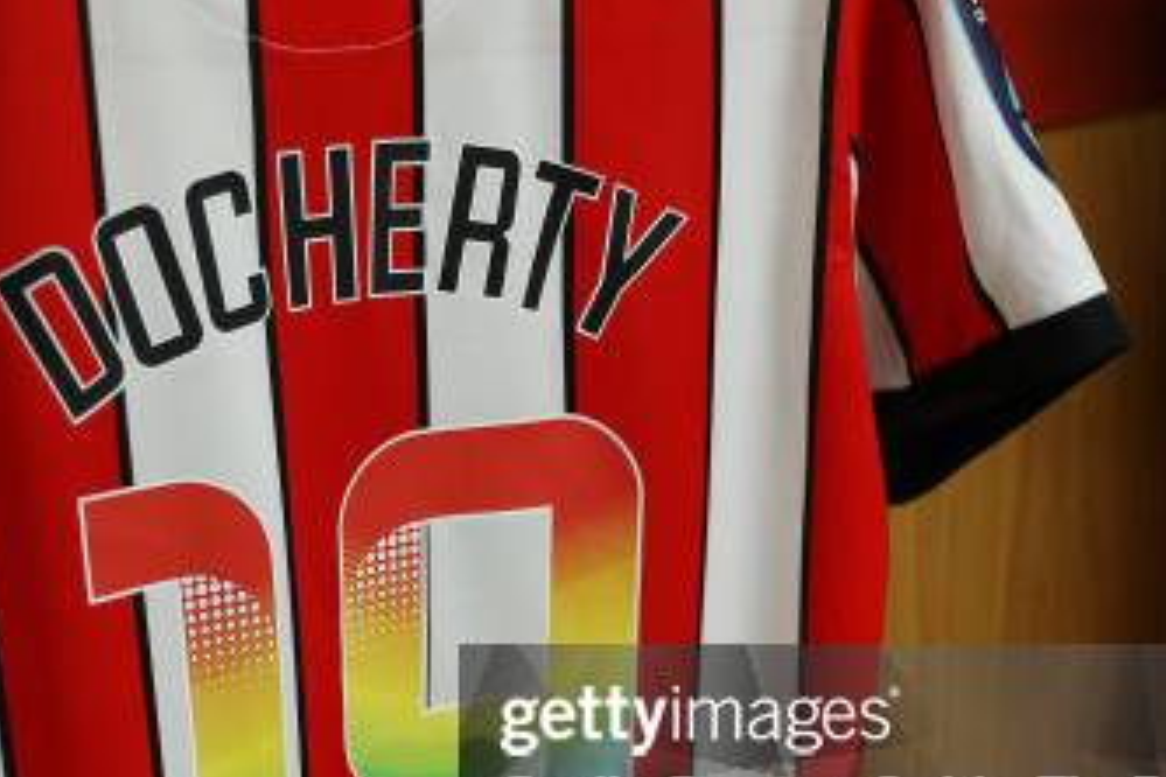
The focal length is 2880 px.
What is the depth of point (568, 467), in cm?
110.1
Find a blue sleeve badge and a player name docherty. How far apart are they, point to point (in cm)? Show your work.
Blue sleeve badge: at (985, 43), depth ≈ 110.9 cm
Player name docherty: at (323, 250), depth ≈ 104.7 cm
Offset in the image plane ≈ 27.0 cm
Depth offset = 110.9 - 104.7 = 6.2 cm
Distance = sqrt(offset in the image plane^2 + depth offset^2) = sqrt(27.0^2 + 6.2^2) = 27.7 cm
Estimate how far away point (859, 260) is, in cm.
115.9
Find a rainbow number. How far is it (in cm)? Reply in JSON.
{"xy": [376, 733], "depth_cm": 110.7}
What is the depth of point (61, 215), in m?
1.002
